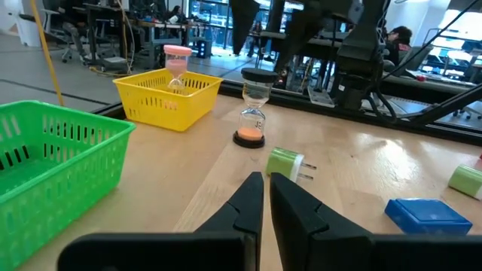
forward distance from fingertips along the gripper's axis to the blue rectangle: 0.083 metres
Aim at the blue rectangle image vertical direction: down
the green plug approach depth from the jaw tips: 0.133 metres
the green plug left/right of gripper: right
